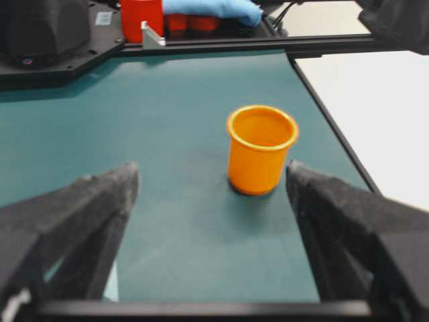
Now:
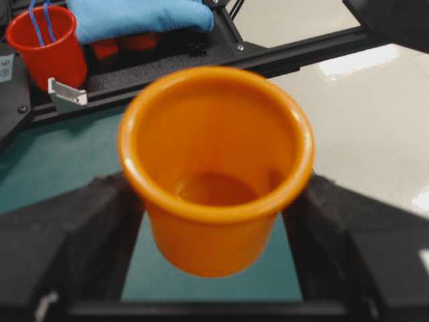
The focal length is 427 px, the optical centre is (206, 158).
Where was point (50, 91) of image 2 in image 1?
[143, 27]
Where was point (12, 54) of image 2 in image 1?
[111, 12]
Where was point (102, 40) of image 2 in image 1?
[177, 15]
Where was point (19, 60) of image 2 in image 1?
[116, 16]
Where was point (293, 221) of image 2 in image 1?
on the gripper
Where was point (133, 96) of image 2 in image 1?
[199, 48]
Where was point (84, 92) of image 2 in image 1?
[163, 39]
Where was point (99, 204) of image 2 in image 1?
on the gripper
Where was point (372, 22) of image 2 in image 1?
[378, 30]
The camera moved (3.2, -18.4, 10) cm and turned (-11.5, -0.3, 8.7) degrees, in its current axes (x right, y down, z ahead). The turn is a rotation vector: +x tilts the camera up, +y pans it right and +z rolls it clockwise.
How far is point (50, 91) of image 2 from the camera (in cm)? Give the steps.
Same point in image 1: (143, 27)
Lens distortion: small
With the camera's turn undone = (143, 27) rotated by (11.5, 0.3, -8.7) degrees = (112, -62)
Parallax in y = -62 - 91 = -153 px
Pixels from centre = -62 - 158 = -220 px
Depth = (focal length · move down - pixels from centre · move ahead) / parallax = (427 · (-18.4) - (-220) · 10) / (-153) = (-7856.8 - (-2200)) / (-153) = -5656.8 / (-153) = 37.0 cm
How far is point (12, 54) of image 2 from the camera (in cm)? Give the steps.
Same point in image 1: (111, 12)
Lens distortion: small
With the camera's turn undone = (111, 12) rotated by (11.5, 0.3, -8.7) degrees = (75, -73)
Parallax in y = -73 - 54 = -127 px
Pixels from centre = -73 - 158 = -231 px
Depth = (focal length · move down - pixels from centre · move ahead) / parallax = (427 · (-18.4) - (-231) · 10) / (-127) = (-7856.8 - (-2310)) / (-127) = -5546.8 / (-127) = 43.7 cm
